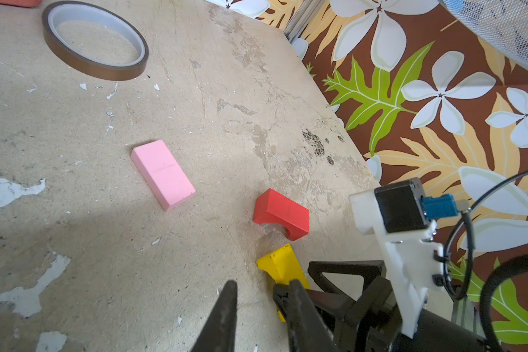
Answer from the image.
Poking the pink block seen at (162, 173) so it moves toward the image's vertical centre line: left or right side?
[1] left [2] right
1
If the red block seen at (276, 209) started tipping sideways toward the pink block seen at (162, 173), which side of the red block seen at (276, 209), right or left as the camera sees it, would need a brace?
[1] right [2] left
2
